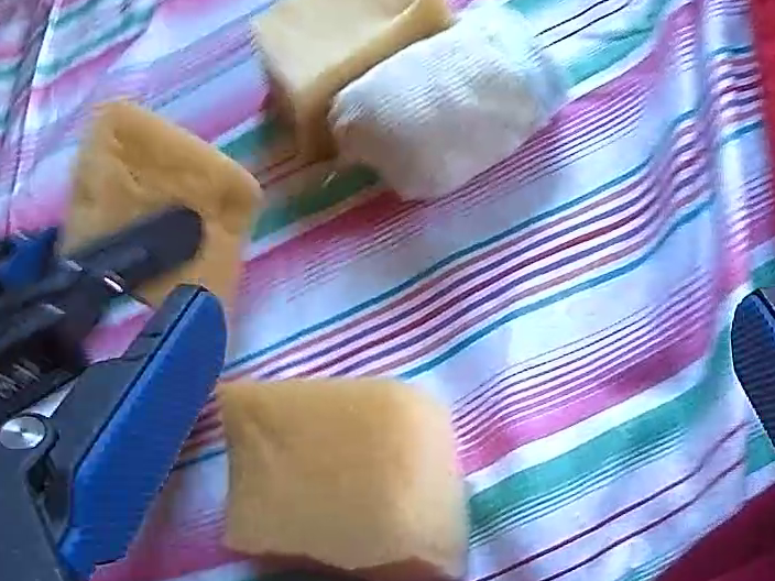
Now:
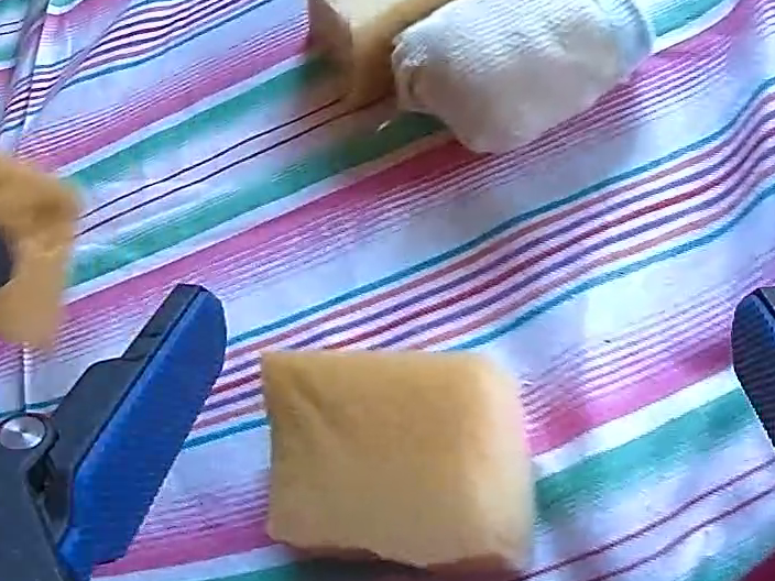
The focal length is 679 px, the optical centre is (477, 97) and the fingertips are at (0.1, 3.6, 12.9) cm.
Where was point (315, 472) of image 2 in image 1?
[266, 490]
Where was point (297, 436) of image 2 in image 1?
[251, 458]
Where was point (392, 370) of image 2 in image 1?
[333, 397]
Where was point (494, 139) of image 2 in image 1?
[422, 187]
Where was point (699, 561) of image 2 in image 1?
[624, 572]
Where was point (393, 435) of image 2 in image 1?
[329, 455]
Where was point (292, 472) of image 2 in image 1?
[246, 490]
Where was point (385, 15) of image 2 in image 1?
[324, 78]
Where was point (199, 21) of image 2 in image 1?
[170, 87]
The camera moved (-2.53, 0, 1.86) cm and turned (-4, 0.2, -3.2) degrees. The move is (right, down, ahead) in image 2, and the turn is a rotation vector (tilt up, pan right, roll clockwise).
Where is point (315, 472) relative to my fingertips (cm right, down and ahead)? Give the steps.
Match in image 1: (266, 490)
Lens distortion: too large to triangulate
Depth by eye ≈ 14.7 cm
Right of the camera ≈ -4.0 cm
Down from the camera ≈ 9.3 cm
Offset = (right, down, depth) − fingertips = (-4.0, 9.3, 14.7) − (0.1, 3.6, 12.9) = (-4.1, 5.7, 1.8) cm
Would closing now pinch that exact spot? no
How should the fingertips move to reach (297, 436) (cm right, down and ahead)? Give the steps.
Match in image 1: (251, 458)
Lens distortion: too large to triangulate
Depth by eye ≈ 15.6 cm
Right of the camera ≈ -4.7 cm
Down from the camera ≈ 8.8 cm
Offset = (right, down, depth) − fingertips = (-4.7, 8.8, 15.6) − (0.1, 3.6, 12.9) = (-4.8, 5.2, 2.7) cm
Would closing now pinch that exact spot? no
